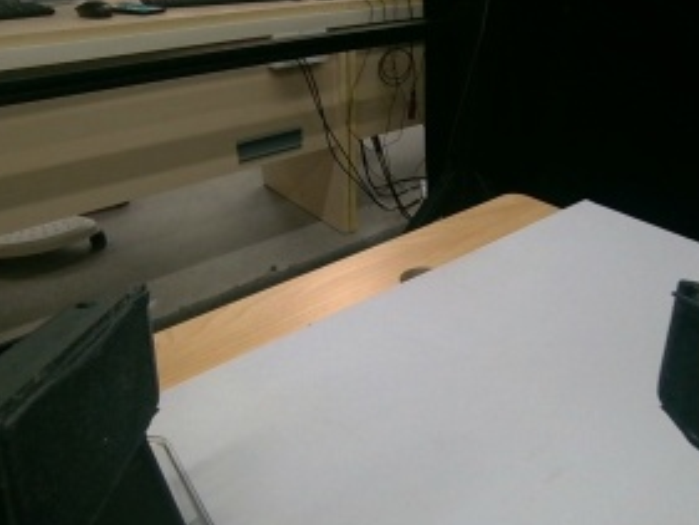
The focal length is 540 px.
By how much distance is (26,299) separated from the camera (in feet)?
5.14

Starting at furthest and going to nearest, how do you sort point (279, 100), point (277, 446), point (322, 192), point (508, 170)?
point (322, 192)
point (508, 170)
point (279, 100)
point (277, 446)

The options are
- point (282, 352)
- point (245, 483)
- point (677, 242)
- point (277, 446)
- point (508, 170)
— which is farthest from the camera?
point (508, 170)

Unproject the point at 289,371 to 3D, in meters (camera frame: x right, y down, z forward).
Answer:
(-0.045, 0.082, 0.405)

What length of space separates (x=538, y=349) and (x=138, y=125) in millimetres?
1180

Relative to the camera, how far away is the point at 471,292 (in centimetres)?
49.1

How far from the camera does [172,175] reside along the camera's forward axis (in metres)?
1.43

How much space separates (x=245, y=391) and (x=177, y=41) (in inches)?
43.28

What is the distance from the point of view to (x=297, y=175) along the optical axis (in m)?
2.01

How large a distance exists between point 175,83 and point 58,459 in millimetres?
1397

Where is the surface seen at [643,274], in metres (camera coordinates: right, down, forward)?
(0.278, 0.012, 0.509)

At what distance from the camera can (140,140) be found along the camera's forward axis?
133.5 cm

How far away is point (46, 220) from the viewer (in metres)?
1.28

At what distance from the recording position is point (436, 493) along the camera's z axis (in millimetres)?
314

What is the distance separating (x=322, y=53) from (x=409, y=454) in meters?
1.00

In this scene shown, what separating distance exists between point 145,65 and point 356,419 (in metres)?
0.84

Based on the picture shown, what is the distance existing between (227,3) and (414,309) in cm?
127.0

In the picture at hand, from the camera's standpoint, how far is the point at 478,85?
140.5cm

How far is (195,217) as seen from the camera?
2.01m

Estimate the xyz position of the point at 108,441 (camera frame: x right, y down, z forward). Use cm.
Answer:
(-3.4, 2.5, 7.6)

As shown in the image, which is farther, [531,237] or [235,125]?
[235,125]

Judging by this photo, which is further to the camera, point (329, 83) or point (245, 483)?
point (329, 83)

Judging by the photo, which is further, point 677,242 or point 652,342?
point 677,242
